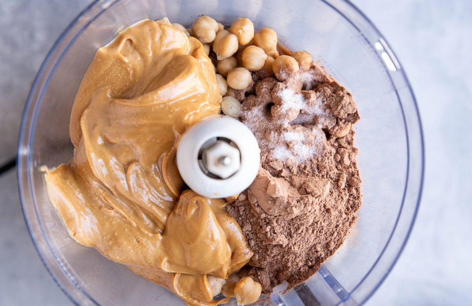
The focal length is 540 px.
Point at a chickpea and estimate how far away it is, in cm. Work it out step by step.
Location: (224, 44)
Edge pixels: (222, 59), (227, 31)
Apparent size = √((227 − 222)² + (59 − 31)²) = 28 px
Actual size ≈ 1.2 cm
Distance = focal length × actual size / apparent size = 540 × 1.2 / 28 = 23.1 cm
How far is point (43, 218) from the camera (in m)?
0.232
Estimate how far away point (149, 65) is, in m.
0.221
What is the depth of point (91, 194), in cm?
21.9
